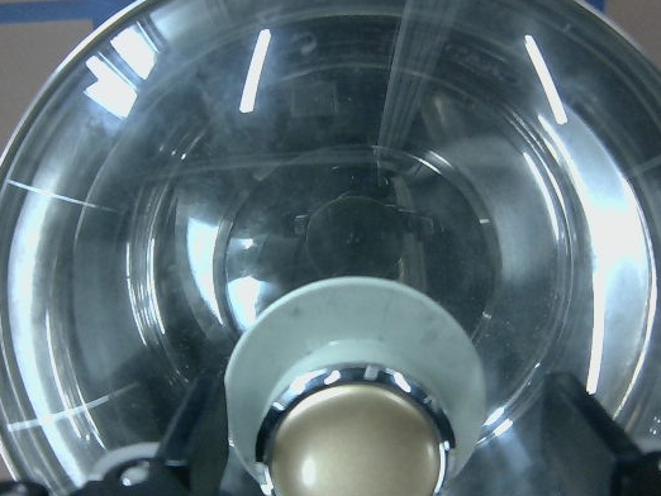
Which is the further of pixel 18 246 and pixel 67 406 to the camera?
pixel 67 406

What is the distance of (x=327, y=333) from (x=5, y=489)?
7.5 centimetres

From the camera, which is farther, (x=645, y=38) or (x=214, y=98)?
(x=645, y=38)

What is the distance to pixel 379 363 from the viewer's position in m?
0.134

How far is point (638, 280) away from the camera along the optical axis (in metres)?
0.193

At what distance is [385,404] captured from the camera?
0.127 meters

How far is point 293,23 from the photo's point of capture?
18.0 cm

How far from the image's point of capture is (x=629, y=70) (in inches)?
6.37

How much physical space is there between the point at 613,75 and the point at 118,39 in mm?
140

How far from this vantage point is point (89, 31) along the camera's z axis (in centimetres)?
29.8

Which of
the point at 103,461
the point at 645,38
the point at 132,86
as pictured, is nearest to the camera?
the point at 132,86

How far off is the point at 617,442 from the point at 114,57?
0.161 metres

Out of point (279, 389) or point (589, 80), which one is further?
point (589, 80)

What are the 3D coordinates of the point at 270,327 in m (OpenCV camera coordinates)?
(-0.015, 0.020, 0.151)

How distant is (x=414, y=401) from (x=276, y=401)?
31 mm

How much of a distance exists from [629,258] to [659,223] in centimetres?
1.7

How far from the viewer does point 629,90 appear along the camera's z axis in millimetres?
165

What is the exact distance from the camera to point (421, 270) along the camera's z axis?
0.863 feet

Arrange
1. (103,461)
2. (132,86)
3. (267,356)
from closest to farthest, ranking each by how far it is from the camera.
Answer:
(267,356) < (132,86) < (103,461)

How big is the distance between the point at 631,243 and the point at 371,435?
0.117 metres

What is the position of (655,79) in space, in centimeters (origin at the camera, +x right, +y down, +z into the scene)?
(8.9, -4.6, 16.0)

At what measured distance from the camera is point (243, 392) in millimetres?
154

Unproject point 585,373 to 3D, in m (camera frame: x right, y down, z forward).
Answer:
(0.094, 0.047, 0.217)
